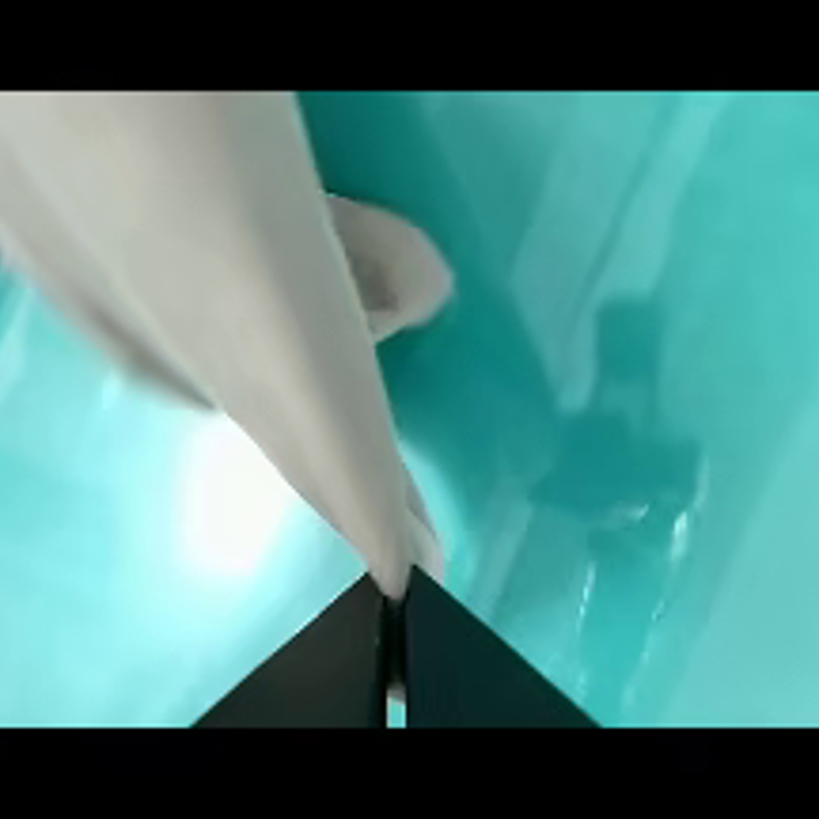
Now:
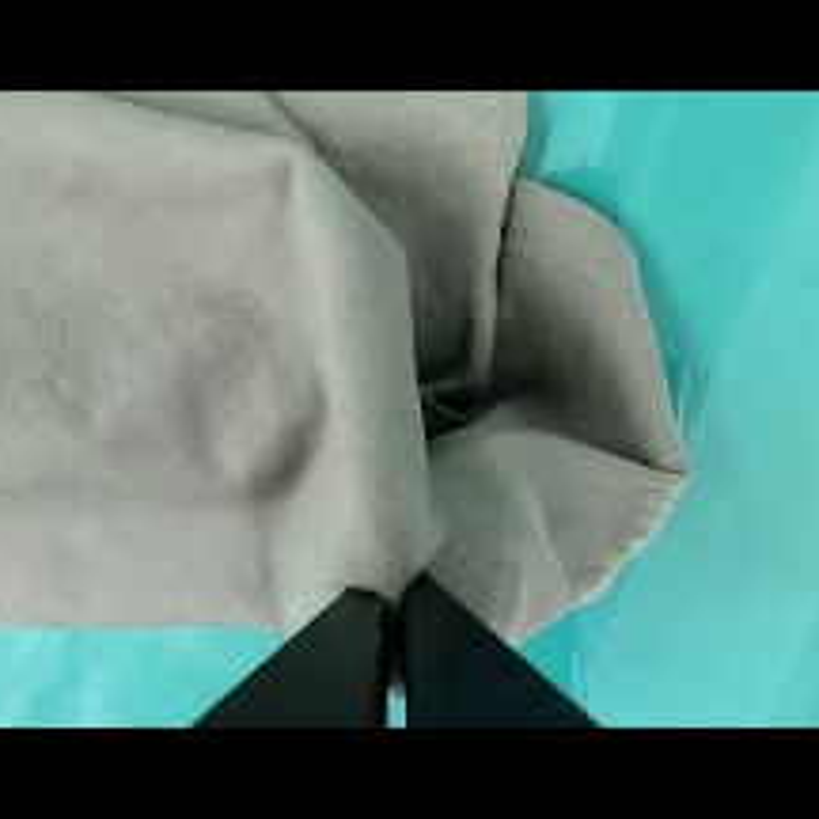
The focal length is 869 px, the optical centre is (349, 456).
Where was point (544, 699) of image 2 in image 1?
on the gripper
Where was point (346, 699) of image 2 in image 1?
on the gripper
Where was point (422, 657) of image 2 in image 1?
on the gripper
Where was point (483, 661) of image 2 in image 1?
on the gripper
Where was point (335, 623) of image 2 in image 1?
on the gripper
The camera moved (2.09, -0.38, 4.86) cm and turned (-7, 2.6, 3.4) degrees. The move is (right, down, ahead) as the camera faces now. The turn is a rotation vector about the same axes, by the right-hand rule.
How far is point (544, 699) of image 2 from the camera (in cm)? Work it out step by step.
Match in image 1: it moves with the camera, so can't triangulate
Depth by eye ≈ 11.0 cm
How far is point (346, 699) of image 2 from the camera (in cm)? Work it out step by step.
Match in image 1: it moves with the camera, so can't triangulate
Depth by eye ≈ 11.1 cm
